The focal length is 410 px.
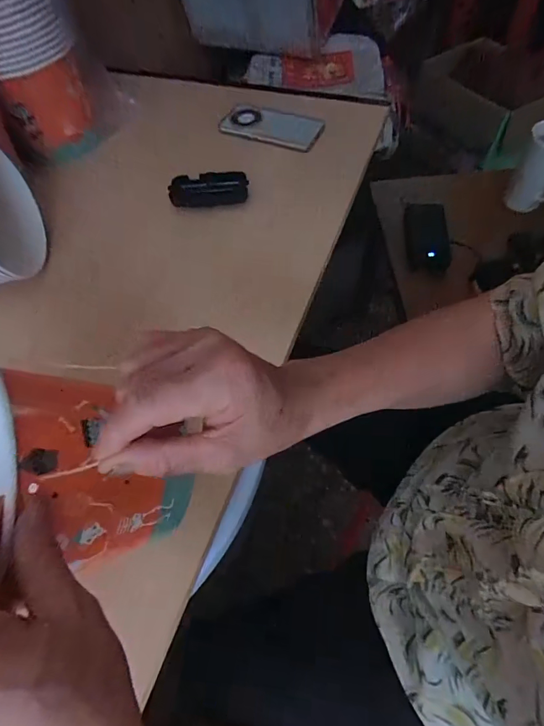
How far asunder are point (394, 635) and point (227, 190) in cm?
57.4

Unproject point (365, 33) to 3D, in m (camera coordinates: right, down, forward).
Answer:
(0.272, -0.955, 1.179)

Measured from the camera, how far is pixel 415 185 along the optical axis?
86.3 centimetres

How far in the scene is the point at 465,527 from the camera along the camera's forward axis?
1.115 ft

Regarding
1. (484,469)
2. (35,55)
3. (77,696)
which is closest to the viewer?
(77,696)

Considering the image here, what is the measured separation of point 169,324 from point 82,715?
90.2 cm

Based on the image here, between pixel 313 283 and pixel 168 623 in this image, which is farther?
pixel 313 283

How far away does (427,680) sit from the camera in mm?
349

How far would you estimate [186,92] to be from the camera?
31.21 inches

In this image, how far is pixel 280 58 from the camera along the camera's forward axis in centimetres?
101.8

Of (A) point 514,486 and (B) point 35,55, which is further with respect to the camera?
(B) point 35,55

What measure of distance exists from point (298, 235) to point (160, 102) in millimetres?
405

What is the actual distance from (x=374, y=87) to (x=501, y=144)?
0.681 meters

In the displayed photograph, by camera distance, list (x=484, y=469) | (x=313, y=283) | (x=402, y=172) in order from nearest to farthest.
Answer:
(x=484, y=469) < (x=313, y=283) < (x=402, y=172)

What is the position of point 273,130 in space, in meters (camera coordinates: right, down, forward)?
(0.002, -0.414, 0.725)

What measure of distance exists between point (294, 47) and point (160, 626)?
134.2 centimetres

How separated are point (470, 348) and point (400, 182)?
660 millimetres

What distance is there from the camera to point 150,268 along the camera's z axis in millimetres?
929

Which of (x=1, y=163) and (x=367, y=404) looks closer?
(x=367, y=404)

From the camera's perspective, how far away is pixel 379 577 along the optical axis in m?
0.408

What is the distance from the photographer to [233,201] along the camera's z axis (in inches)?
23.55

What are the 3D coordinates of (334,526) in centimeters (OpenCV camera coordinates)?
(8.4, 22.2, 55.2)

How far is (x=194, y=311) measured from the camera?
1021 mm
